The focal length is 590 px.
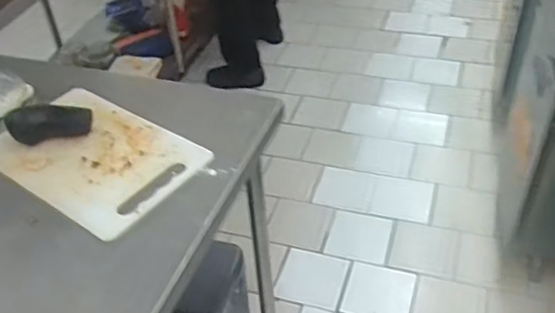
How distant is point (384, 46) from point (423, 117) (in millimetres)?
529

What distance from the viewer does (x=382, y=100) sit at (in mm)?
2408

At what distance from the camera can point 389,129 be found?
2.275 meters

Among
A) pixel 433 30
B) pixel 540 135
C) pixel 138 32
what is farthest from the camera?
pixel 433 30

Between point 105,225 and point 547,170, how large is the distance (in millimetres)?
1018

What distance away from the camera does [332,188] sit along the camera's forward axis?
1991mm

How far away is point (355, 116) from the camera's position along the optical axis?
234.6 centimetres

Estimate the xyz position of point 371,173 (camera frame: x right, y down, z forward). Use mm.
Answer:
(326, 61, 2065)

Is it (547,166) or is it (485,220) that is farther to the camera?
(485,220)

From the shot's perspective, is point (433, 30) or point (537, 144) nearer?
point (537, 144)

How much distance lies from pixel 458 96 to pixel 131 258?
181.1cm

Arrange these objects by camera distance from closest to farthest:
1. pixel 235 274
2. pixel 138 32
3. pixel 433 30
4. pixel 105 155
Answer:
1. pixel 105 155
2. pixel 235 274
3. pixel 138 32
4. pixel 433 30

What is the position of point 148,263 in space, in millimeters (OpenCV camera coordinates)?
(-183, 151, 834)

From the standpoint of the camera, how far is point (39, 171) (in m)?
0.931

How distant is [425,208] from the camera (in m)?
1.944

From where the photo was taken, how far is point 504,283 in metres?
1.691

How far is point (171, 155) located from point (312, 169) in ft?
3.716

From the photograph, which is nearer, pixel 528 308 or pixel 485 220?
pixel 528 308

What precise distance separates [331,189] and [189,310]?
0.918m

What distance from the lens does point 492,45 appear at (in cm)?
256.0

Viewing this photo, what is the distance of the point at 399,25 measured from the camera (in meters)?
2.799

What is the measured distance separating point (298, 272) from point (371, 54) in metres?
1.216

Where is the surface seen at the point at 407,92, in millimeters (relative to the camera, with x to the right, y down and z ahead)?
(525, -256, 2417)
